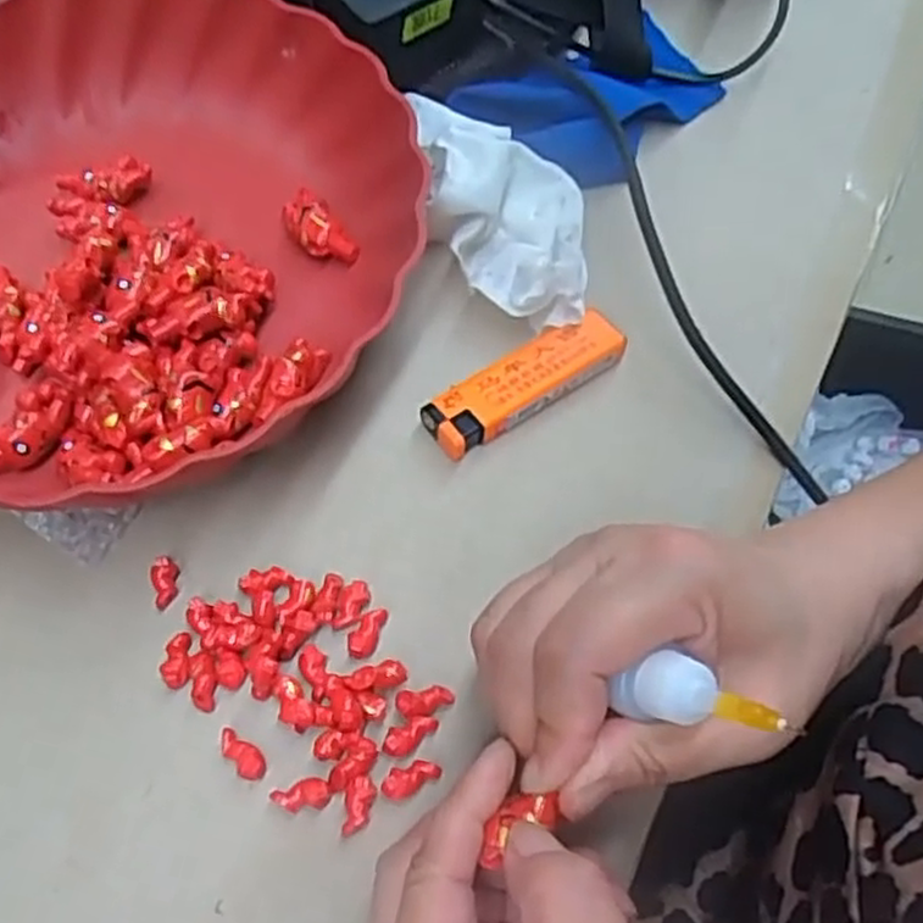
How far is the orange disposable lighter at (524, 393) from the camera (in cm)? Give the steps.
Edges: (433, 436), (615, 326)
Real span ~ 7.9 cm
Span in pixels = sqrt((615 - 433)**2 + (436 - 326)**2) = 213 px
Focal length ~ 870 px
Distance = focal length * real span / span in pixels = 870 * 7.9 / 213 = 32.3 cm
